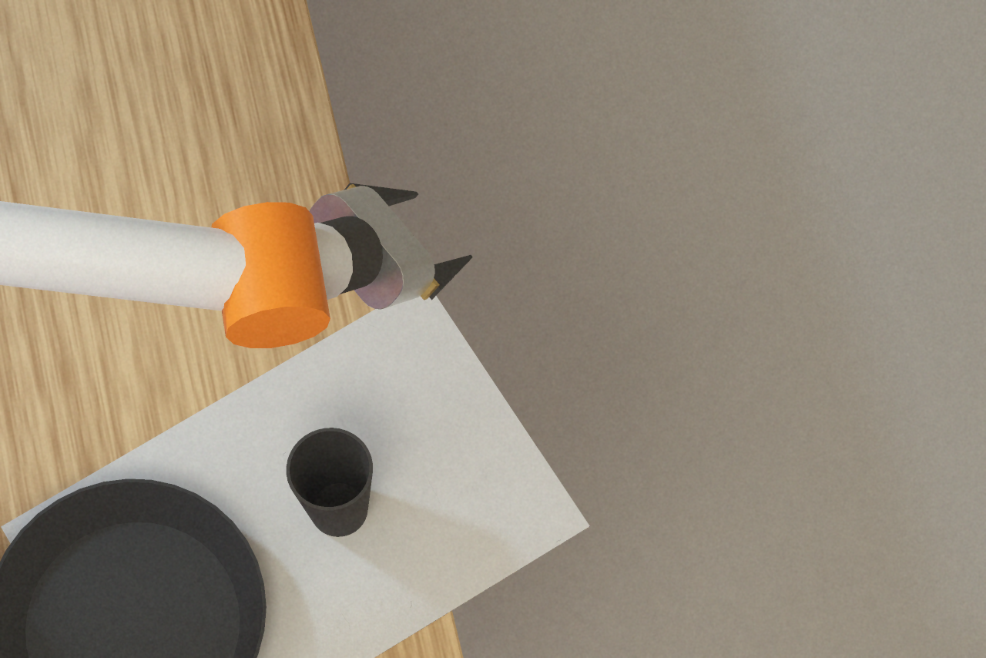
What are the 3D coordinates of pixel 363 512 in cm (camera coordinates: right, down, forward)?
(-11.2, 15.9, 220.5)

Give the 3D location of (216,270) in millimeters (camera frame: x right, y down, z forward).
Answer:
(-211, -45, 1948)

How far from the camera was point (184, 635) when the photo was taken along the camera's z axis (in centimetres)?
221.0

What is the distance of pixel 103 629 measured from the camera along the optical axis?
2213 millimetres

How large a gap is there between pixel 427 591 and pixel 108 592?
0.28 m

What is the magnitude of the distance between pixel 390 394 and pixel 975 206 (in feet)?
3.51

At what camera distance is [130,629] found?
2.21 m

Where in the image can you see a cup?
[332, 479]

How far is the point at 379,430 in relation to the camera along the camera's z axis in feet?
7.48

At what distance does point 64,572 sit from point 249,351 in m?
0.26

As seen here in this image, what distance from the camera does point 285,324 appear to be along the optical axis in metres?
1.97

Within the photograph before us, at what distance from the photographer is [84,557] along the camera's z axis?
2237 mm

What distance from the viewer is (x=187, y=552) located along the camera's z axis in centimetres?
223.7

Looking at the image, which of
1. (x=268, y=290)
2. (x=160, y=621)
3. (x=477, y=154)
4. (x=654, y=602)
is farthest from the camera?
(x=477, y=154)

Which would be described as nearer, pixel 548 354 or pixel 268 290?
pixel 268 290

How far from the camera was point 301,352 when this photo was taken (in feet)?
7.57

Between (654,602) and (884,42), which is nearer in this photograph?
(654,602)

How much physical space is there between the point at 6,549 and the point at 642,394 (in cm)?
101.5
